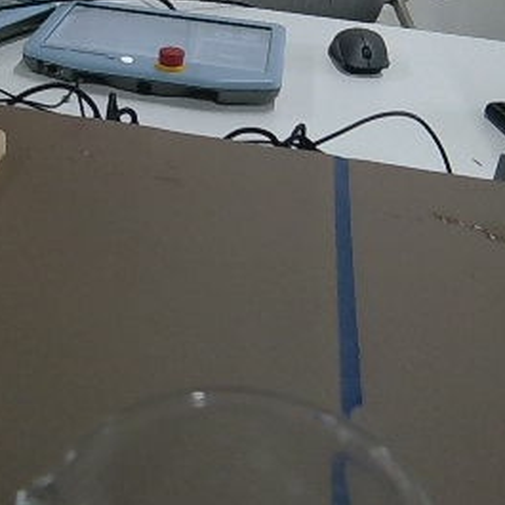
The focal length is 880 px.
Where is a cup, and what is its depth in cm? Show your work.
Pixel: (229, 486)
Opposite edges: (25, 487), (420, 487)
Size in the image = 420 - 25 = 395 px
Physical size ≈ 16.3 cm
Distance = focal length × physical size / size in the image = 880 × 16.3 / 395 = 36.3 cm
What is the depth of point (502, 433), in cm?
40.6
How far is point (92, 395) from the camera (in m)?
0.405
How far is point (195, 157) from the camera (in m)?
0.632
